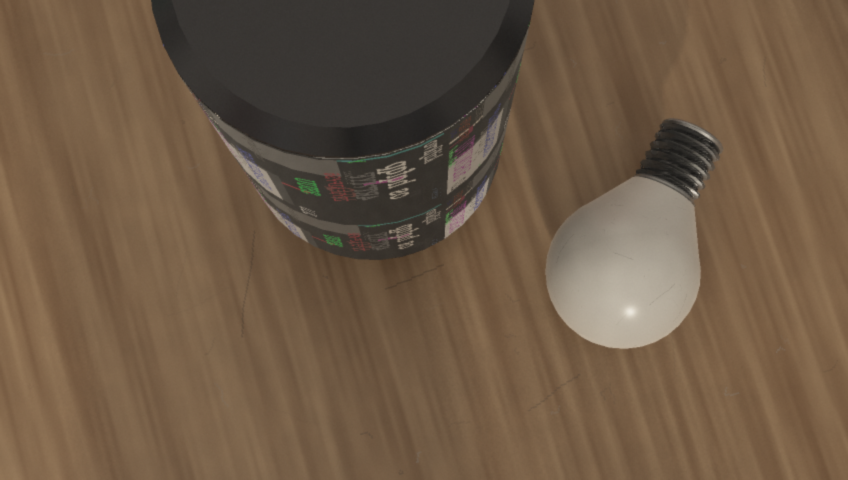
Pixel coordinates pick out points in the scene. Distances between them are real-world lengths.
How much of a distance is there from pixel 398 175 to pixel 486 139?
0.088 feet

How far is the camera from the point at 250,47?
0.209 metres

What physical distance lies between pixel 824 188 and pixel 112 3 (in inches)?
7.61

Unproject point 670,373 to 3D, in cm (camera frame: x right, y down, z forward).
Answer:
(6.2, 3.4, 32.2)

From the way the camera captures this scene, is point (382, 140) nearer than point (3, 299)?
Yes

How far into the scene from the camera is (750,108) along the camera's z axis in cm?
33.3

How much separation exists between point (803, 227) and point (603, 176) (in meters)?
0.053

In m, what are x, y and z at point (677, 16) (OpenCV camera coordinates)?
(0.067, -0.059, 0.337)

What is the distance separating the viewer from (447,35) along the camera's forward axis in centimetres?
21.0

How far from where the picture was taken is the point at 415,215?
27.3 centimetres

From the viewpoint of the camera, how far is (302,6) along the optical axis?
0.211 metres

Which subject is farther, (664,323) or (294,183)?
(664,323)

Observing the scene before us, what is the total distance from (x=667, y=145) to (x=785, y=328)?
0.191 ft

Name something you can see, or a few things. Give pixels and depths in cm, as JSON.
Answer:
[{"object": "can", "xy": [356, 108], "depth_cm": 20.8}]

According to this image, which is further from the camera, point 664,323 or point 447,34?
point 664,323

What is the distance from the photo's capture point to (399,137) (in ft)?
0.687

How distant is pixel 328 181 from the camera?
0.230 metres

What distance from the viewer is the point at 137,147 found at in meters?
0.332
